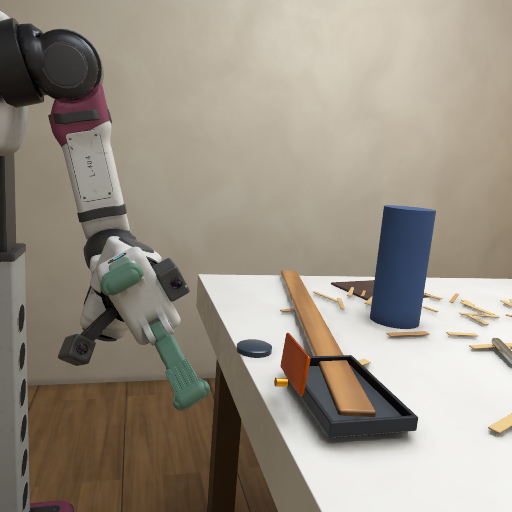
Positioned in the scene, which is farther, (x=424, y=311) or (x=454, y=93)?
(x=454, y=93)

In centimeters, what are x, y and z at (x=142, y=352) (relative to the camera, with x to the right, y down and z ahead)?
(-54.2, 46.1, 225.2)

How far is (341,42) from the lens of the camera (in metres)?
2.18

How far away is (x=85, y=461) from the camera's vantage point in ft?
5.44

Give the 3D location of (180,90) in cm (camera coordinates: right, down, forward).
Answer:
(-32.8, -72.0, 205.2)

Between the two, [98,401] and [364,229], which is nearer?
[98,401]

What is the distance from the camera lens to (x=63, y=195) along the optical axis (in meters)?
2.02

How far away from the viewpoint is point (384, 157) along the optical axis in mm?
2349

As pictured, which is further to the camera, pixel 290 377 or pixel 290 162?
pixel 290 162

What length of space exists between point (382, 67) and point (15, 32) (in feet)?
6.38

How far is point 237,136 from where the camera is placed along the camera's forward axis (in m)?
2.15

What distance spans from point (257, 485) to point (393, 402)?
1136 millimetres

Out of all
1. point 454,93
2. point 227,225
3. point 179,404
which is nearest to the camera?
point 179,404

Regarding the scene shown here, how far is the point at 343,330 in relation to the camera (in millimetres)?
994

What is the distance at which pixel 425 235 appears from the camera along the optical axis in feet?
3.28

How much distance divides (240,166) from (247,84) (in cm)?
36.3

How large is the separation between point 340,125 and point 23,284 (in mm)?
1713

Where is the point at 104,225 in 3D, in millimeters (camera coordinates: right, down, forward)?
(-240, -48, 746)

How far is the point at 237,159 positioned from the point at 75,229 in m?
0.79

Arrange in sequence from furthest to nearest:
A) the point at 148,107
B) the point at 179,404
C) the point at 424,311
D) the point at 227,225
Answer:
the point at 227,225 → the point at 148,107 → the point at 424,311 → the point at 179,404

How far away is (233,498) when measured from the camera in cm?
139.0

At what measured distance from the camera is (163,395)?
215.8 cm

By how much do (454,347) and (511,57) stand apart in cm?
209.4
